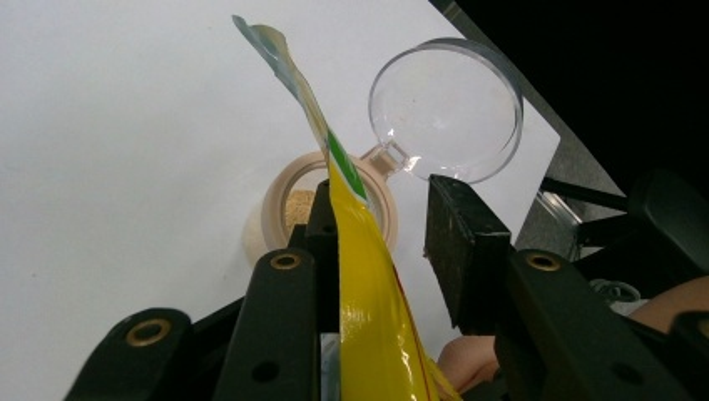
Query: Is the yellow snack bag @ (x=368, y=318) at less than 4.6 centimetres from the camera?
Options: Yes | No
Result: No
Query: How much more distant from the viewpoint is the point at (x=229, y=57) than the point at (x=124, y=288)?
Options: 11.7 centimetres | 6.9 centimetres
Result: 6.9 centimetres
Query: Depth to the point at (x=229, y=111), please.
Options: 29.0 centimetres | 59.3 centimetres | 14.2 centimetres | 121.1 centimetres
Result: 29.0 centimetres
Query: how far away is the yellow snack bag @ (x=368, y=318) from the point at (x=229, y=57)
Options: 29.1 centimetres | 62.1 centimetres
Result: 29.1 centimetres
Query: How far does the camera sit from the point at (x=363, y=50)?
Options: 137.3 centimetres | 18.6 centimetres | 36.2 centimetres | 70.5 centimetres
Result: 36.2 centimetres
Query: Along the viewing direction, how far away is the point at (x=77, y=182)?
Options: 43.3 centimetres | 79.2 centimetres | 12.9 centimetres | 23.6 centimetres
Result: 23.6 centimetres
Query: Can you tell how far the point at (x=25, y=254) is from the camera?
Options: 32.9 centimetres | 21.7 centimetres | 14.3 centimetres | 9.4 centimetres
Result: 21.7 centimetres
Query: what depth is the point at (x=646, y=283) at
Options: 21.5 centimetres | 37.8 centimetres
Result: 37.8 centimetres
